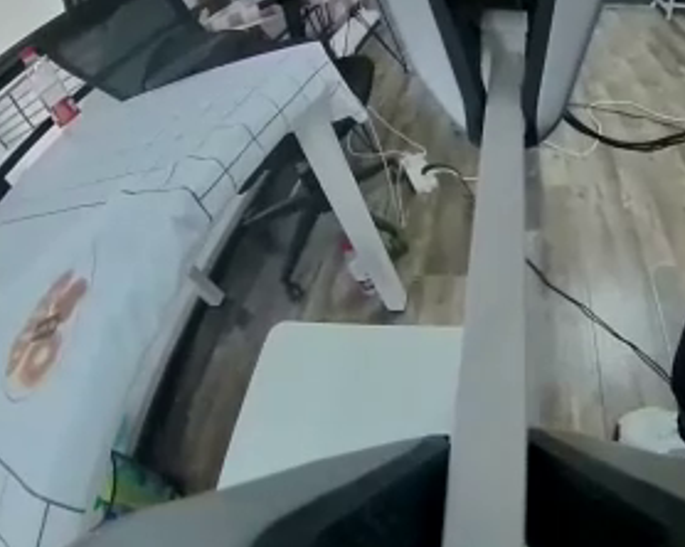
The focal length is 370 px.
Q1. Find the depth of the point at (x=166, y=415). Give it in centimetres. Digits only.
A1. 122.5

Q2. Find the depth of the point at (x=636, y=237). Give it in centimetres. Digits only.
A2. 90.6

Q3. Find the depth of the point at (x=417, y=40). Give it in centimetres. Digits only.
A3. 14.8

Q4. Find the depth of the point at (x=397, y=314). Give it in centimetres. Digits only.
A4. 111.8

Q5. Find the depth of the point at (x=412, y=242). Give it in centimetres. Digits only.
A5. 127.2

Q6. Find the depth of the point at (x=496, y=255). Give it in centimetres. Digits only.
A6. 10.8

